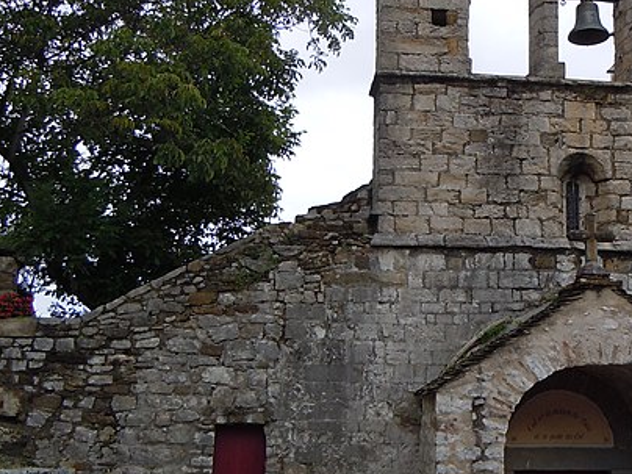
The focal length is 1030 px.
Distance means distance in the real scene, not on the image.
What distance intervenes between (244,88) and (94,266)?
376cm

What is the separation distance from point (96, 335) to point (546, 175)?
6277 mm

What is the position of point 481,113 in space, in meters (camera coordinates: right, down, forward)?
(2.25, -1.69, 13.94)

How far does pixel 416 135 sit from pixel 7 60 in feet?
24.7

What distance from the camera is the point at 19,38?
17.1 metres

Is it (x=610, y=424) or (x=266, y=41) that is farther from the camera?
(x=266, y=41)

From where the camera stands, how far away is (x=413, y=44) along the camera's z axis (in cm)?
1407

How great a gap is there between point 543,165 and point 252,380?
483 centimetres

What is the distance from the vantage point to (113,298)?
659 inches

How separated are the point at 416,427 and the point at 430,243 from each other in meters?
2.39

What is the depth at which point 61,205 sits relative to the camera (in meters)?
16.0

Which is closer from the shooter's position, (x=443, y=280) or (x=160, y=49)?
(x=443, y=280)

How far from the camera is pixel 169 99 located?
629 inches

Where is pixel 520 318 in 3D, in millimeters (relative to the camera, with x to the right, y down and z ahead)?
(2502, 1000, 12509)

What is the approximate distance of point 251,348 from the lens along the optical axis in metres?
13.5

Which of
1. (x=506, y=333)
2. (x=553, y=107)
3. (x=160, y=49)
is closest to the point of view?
(x=506, y=333)

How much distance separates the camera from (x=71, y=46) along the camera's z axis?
689 inches

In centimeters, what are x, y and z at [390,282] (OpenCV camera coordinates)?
(98, 59, 1351)

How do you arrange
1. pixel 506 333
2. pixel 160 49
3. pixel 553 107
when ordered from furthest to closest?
pixel 160 49 → pixel 553 107 → pixel 506 333

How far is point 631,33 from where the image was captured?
46.8 feet

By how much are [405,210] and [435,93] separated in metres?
1.68

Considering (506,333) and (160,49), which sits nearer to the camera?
(506,333)

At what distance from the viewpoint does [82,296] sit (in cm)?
1666
